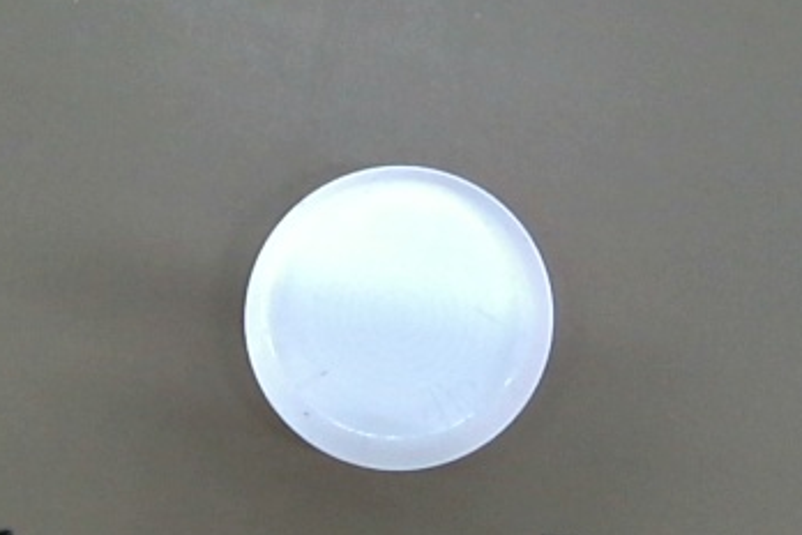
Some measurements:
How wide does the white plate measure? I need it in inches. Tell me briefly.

Side to side, the width of the white plate is about 7.3 inches.

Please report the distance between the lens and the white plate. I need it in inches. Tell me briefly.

The white plate has a depth from the camera of 21.6 inches.

